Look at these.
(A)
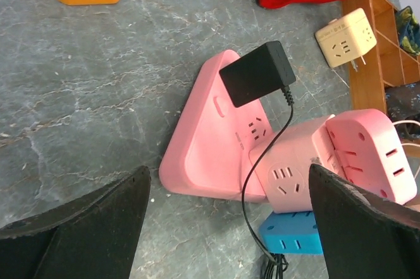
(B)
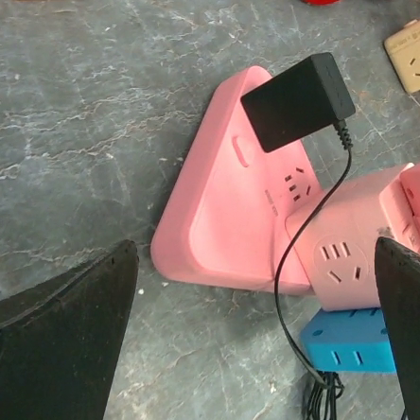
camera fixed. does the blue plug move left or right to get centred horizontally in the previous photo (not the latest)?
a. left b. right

a. left

